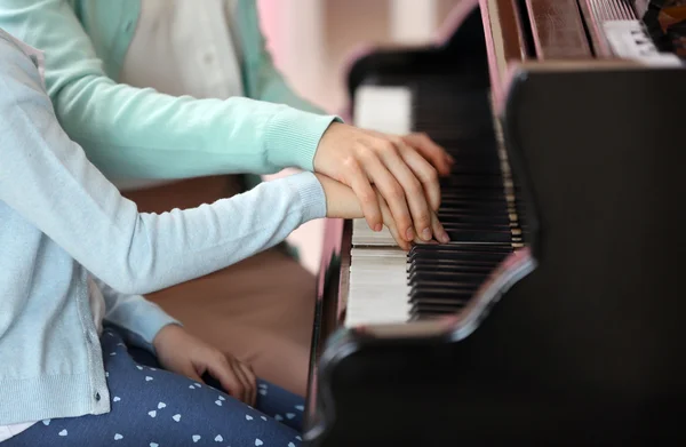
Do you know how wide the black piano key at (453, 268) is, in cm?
My estimate is 0.9 centimetres.
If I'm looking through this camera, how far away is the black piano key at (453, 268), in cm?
144.5 centimetres or so.
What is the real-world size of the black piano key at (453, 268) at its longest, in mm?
Probably 90 millimetres.
